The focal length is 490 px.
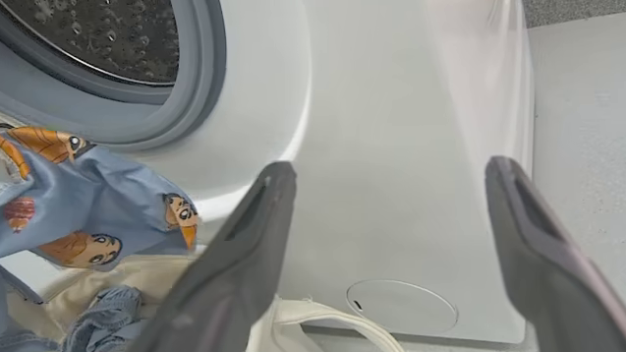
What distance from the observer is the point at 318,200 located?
392mm

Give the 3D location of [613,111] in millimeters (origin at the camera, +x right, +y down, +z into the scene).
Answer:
(446, -91, 660)

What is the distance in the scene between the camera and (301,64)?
12.27 inches

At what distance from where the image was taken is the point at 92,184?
0.310 meters

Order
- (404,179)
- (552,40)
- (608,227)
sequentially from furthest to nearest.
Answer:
1. (552,40)
2. (608,227)
3. (404,179)

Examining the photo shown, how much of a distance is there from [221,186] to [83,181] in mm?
164

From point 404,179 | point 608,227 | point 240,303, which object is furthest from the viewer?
point 608,227

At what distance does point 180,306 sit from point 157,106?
39.2cm

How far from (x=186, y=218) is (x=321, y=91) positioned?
0.119 m

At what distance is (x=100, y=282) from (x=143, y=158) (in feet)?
0.545

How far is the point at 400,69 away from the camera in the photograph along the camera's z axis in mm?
270

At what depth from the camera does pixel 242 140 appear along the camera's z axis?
0.402 meters

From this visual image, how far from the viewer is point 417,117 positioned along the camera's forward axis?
11.52 inches

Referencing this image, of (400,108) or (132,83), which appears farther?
(132,83)

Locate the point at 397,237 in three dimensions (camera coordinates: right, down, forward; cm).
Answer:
(6.7, 4.9, 39.5)

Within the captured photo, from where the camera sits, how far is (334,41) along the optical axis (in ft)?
0.889

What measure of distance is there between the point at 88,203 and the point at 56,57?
0.266 meters

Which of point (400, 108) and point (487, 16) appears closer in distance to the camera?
point (400, 108)

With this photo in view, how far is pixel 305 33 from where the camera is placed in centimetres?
28.9

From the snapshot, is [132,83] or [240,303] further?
[132,83]

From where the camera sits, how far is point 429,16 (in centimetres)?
24.1

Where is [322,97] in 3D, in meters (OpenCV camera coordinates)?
(0.005, -0.050, 0.309)

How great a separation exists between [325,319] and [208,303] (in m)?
0.389
